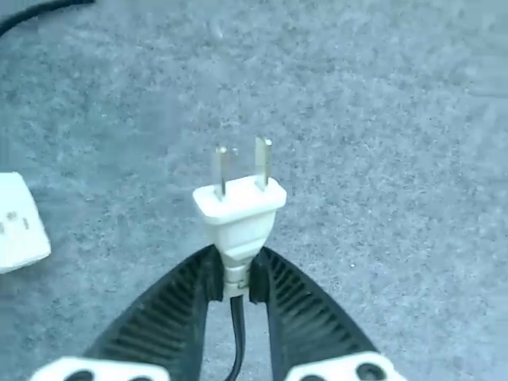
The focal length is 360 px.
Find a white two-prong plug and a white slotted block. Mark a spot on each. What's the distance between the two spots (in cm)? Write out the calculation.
White two-prong plug: pixel (239, 208), depth ≈ 10.2 cm
White slotted block: pixel (17, 225), depth ≈ 18.4 cm
Difference across the image ≈ 11.9 cm
Depth difference = 18.4 − 10.2 = 8.2 cm
Total distance = √(difference across the image² + depth difference²) = √(11.9² + 8.2²) = 14.5 cm
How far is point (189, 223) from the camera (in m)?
0.21
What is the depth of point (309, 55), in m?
0.22
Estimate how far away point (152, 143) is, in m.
0.21
